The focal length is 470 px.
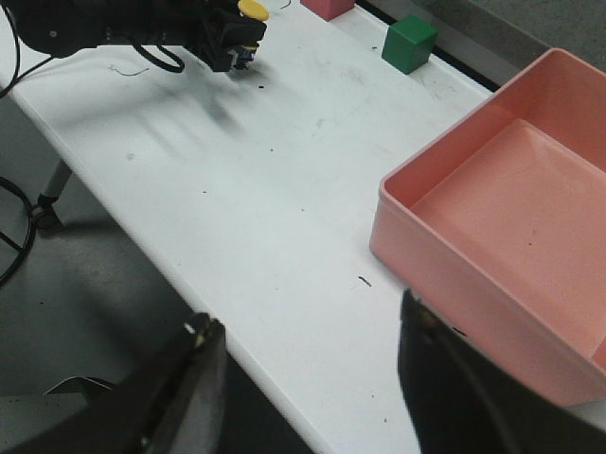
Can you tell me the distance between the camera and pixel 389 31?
0.61 m

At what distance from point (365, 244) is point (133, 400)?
0.41 meters

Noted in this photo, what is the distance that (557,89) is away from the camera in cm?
54.4

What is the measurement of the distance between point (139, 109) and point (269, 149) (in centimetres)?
16.3

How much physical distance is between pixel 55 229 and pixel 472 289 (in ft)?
4.16

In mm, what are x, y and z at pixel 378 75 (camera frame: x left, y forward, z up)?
(-105, 630, 190)

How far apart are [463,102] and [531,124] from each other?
0.09 metres

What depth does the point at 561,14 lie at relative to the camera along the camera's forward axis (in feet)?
1.89

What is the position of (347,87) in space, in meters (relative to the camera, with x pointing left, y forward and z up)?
(-0.063, 0.612, 0.169)

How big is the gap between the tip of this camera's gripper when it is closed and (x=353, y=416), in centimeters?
30.3

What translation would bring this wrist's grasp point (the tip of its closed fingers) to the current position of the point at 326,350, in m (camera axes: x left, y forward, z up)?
(-0.020, 0.297, -0.087)

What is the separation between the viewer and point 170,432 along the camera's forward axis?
7.8cm

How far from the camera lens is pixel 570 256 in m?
0.49

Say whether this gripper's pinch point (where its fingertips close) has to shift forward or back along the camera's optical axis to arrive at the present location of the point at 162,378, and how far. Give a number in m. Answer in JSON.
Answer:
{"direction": "back", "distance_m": 0.035}

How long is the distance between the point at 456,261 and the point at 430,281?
5.5cm

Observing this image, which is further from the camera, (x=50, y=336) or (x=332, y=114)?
(x=50, y=336)

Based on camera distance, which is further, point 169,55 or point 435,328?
point 169,55

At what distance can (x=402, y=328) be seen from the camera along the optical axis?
0.11 metres

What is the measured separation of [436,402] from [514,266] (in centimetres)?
43.2

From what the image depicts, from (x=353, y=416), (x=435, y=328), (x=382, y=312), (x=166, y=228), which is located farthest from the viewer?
(x=166, y=228)

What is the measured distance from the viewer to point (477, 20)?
58.4 centimetres

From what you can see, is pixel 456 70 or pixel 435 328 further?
pixel 456 70

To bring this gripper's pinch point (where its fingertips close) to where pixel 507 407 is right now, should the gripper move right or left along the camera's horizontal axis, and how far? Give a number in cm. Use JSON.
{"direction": "right", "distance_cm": 2.8}

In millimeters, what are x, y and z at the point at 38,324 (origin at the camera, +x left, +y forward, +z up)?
(657, 1180, -273)

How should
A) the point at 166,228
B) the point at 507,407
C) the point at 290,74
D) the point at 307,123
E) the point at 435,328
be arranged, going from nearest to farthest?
the point at 507,407 < the point at 435,328 < the point at 166,228 < the point at 307,123 < the point at 290,74

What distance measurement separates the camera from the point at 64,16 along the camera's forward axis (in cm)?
41.6

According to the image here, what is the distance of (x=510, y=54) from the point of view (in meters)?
0.57
